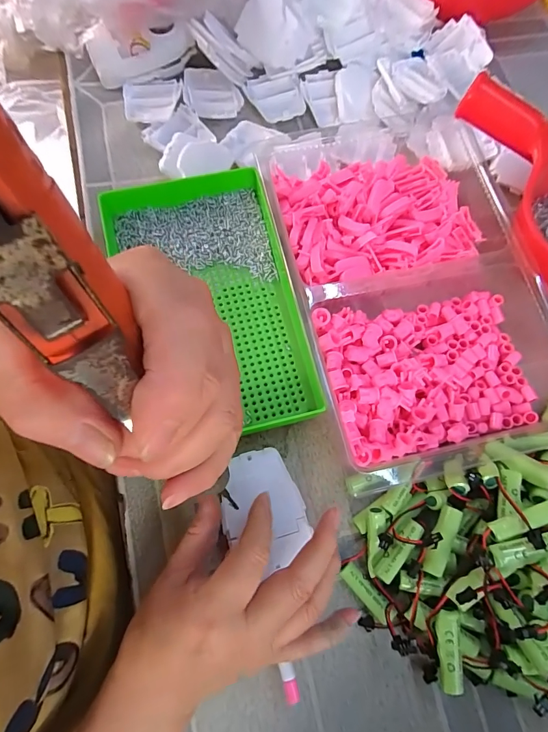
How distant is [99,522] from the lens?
0.984 feet

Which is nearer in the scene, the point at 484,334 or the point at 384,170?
the point at 484,334

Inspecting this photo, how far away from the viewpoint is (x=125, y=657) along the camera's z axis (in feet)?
0.68

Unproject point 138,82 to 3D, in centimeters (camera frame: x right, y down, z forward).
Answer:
(-14.7, -30.6, 44.5)

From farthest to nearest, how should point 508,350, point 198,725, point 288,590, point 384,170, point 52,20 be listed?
point 52,20 → point 384,170 → point 508,350 → point 198,725 → point 288,590

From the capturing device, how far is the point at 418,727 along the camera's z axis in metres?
0.25

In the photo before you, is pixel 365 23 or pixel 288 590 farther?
pixel 365 23

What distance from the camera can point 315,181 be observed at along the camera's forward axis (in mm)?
368

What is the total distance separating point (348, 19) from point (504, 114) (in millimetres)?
215

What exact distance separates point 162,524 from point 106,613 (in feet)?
0.26

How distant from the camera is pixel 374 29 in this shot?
44.0 centimetres

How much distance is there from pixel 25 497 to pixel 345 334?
0.25 meters

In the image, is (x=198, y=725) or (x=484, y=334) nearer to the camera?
(x=198, y=725)

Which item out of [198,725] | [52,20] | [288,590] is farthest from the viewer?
[52,20]

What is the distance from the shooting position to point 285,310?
1.154ft

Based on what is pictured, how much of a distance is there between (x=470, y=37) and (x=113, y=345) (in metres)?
0.57

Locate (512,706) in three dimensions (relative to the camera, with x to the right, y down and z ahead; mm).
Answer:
(183, 262, 258)

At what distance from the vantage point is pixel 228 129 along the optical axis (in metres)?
0.43

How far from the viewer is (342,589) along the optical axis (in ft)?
0.92

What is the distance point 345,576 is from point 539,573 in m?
0.13

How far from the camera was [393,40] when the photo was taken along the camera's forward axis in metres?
0.45

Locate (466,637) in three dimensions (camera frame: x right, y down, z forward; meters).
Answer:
(0.139, 0.197, 0.248)

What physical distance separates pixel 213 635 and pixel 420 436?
20.5cm
